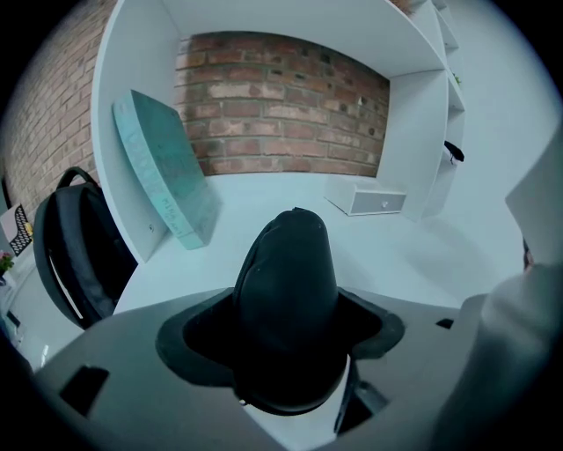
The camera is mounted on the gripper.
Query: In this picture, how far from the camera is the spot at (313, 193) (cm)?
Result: roughly 42.9cm
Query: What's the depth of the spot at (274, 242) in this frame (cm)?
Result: roughly 11.5cm
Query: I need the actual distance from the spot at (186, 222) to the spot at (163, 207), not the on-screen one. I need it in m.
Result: roughly 0.040m
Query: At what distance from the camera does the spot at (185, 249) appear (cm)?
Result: roughly 19.1cm
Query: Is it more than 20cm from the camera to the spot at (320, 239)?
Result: nope
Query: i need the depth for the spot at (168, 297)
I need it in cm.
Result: roughly 12.0cm
